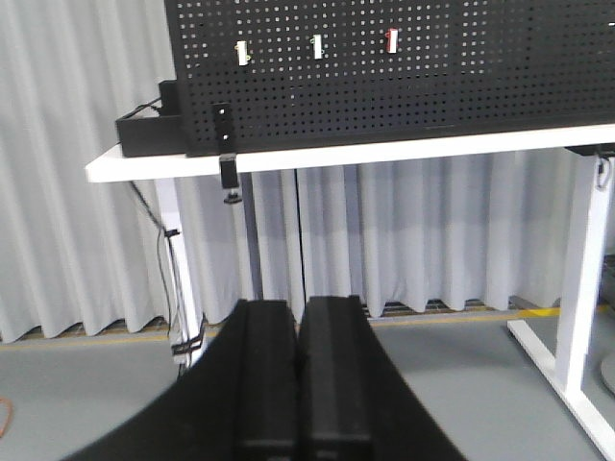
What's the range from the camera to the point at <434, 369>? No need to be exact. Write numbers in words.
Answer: Five feet
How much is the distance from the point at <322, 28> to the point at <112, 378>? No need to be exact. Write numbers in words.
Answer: Four feet
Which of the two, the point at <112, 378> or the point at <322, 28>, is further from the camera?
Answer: The point at <112, 378>
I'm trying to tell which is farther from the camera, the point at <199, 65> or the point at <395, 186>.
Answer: The point at <395, 186>
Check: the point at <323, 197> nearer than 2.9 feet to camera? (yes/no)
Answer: No
